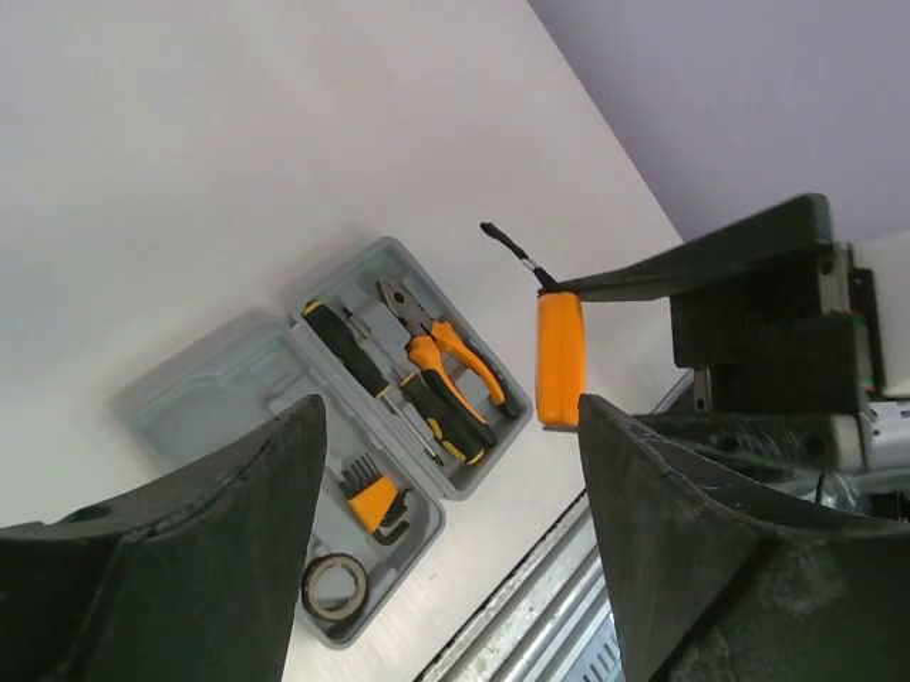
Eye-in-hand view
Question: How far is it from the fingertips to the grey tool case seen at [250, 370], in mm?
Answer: Something like 276 mm.

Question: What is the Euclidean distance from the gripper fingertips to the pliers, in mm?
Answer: Around 311 mm, I'd say.

